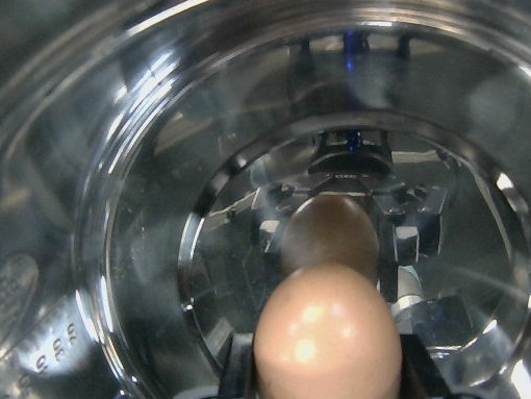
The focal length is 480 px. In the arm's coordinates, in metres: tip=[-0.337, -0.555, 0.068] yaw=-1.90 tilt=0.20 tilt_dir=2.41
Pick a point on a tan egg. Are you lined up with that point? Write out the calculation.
Tan egg: pixel (327, 340)
Going straight down, the gripper lands at: (324, 308)
Error right in the picture ≈ 0.001 m
Error up in the picture ≈ 0.028 m (measured parallel to the ground, though from here the point appears below the landing spot)
Picture right, in the arm's axes = (cos(yaw), sin(yaw)) = (cos(-1.90), sin(-1.90)) = (-0.323, -0.946)
Picture up, in the arm's axes = (-sin(yaw), cos(yaw)) = (0.946, -0.323)
Move = error right · picture right + error up · picture up = 0.001 · (-0.323, -0.946) + 0.028 · (0.946, -0.323) = (0.026, -0.010) m
New position = tip + move = (-0.337, -0.555) + (0.026, -0.010) = (-0.311, -0.565) m
Length of the move = √(0.026² + (-0.010)²) = 0.028 m
Lined up (within 0.02 m)? 0.028 ≥ 0.02, so no
